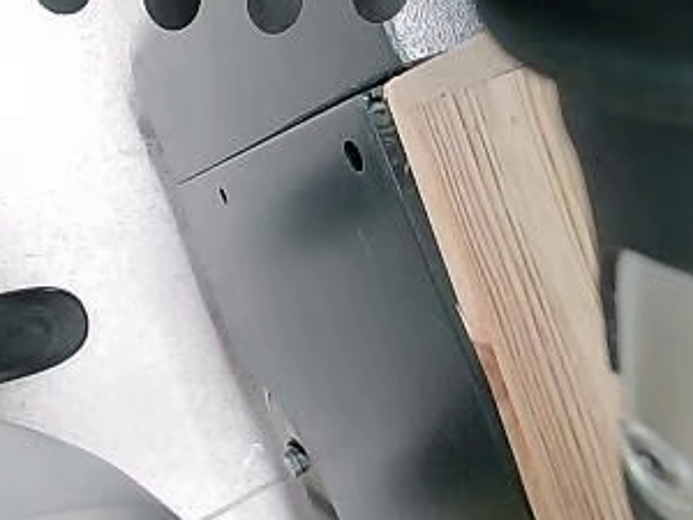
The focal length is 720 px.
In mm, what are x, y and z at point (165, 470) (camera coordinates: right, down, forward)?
(-157, 181, 616)

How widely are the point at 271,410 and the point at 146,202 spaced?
20.8 cm

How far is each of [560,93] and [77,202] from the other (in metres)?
0.582

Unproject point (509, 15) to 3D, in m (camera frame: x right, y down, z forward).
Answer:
(0.013, -0.020, 0.061)

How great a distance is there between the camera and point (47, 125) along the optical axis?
0.579 m

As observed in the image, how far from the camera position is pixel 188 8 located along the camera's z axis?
0.176 m

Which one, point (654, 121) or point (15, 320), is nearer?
point (654, 121)

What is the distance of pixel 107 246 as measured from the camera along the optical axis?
59.7 cm

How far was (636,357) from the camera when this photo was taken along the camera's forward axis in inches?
2.87

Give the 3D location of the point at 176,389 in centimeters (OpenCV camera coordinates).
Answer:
(-14.8, 11.2, 61.8)

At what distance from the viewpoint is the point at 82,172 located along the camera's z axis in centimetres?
58.9

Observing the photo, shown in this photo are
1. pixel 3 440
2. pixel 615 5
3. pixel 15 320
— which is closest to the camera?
pixel 615 5

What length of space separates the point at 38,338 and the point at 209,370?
149 millimetres

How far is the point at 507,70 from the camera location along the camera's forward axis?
0.142m

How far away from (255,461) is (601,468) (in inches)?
20.81

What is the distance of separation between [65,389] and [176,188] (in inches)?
7.56

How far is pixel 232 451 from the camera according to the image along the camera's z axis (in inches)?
24.99

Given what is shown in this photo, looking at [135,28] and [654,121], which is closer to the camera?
[654,121]

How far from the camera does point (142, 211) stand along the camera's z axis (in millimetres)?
607

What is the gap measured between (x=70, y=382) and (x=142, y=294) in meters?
0.093

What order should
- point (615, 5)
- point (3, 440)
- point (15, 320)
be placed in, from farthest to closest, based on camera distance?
point (15, 320) > point (3, 440) > point (615, 5)

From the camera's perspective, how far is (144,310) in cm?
60.8
